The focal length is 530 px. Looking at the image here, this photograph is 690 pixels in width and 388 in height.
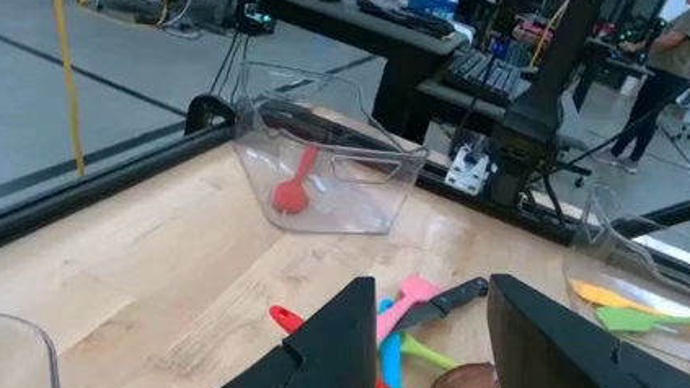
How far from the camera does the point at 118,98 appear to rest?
116.18 inches

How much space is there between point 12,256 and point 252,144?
0.999 feet

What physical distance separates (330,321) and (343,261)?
0.450m

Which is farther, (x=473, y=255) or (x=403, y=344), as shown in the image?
(x=473, y=255)

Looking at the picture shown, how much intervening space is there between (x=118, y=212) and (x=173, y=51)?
3.756 metres

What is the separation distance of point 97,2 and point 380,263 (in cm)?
454.5

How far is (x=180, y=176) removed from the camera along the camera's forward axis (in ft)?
1.937

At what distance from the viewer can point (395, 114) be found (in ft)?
3.616

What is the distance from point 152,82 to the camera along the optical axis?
3.274 meters

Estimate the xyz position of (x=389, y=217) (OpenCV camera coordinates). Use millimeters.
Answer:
(50, 26, 589)

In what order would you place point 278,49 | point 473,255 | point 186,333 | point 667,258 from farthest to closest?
point 278,49
point 667,258
point 473,255
point 186,333

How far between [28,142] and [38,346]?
2.276m

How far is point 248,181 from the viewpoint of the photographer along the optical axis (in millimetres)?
627

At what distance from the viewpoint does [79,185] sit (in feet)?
1.625

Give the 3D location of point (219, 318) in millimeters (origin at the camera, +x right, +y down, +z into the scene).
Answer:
(-96, 96, 414)

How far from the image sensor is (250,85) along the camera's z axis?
73.0 cm

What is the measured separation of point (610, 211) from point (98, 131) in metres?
2.417

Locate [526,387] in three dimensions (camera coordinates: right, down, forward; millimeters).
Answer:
(29, 31, 83)

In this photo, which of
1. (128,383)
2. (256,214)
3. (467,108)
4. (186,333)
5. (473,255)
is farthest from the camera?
(467,108)

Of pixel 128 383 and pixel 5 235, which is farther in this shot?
pixel 5 235

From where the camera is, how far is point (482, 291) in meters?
0.527

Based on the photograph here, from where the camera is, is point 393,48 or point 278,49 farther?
point 278,49

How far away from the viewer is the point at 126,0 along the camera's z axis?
14.806 feet
